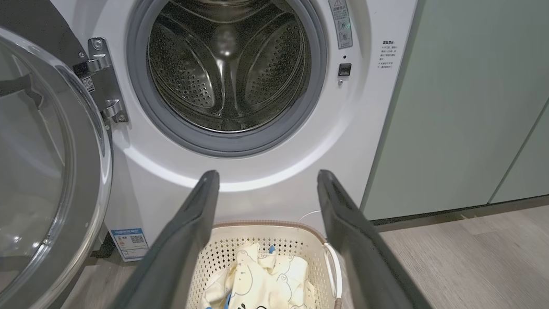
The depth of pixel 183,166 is 51.6 centimeters.
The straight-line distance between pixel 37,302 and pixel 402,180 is 65.6 centimeters.
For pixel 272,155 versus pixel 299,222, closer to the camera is pixel 272,155.
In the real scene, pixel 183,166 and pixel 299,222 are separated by 30.7 centimeters, point to point.
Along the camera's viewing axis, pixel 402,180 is 62.2 centimeters out.
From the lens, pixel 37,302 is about 21.9 centimeters away.
